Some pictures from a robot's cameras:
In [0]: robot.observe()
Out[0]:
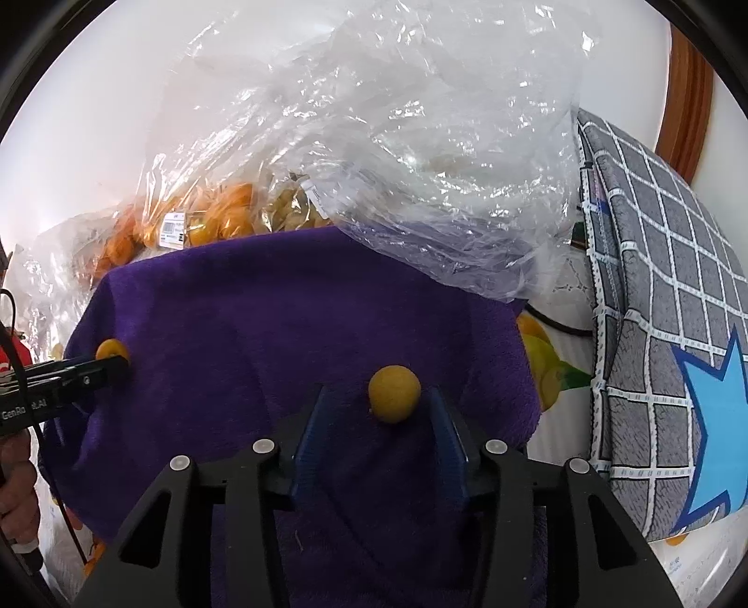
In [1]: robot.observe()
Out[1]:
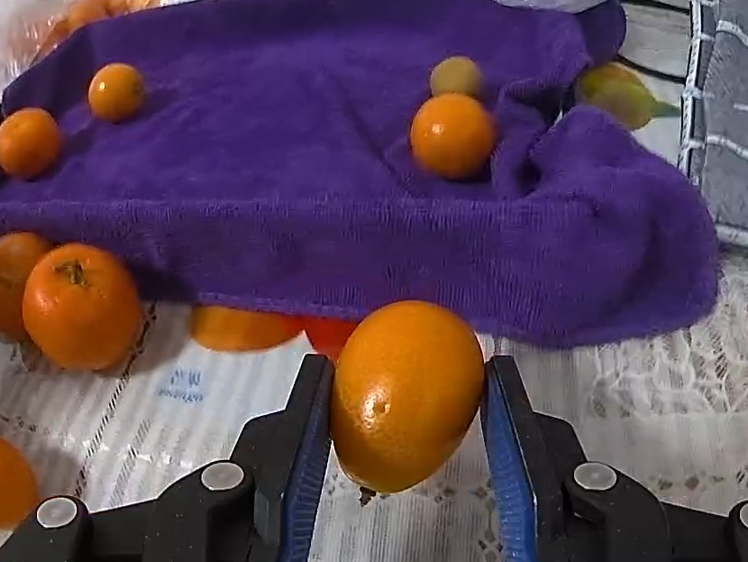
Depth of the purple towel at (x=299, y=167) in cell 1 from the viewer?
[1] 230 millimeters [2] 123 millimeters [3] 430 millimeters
1
